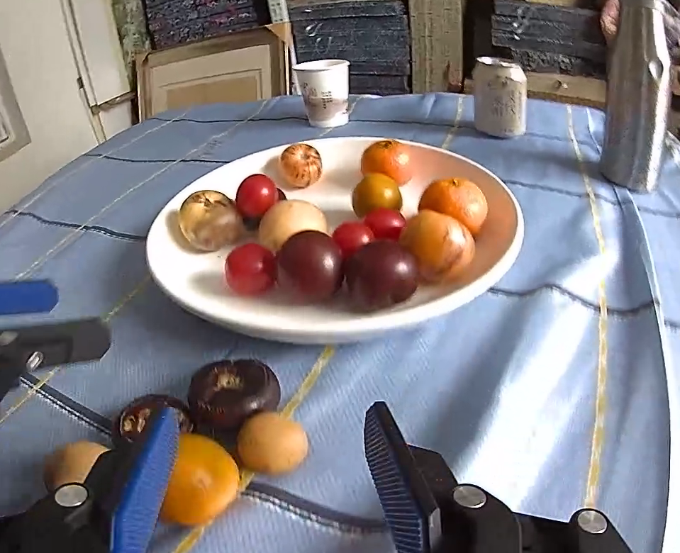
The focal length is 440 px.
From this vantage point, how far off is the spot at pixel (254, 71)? 1330 mm.
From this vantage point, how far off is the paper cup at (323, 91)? 524 mm.
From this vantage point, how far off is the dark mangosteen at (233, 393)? 185 mm.
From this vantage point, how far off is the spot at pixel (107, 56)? 1358 mm.
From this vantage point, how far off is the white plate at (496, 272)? 219 mm.
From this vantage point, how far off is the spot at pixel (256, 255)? 249 mm.
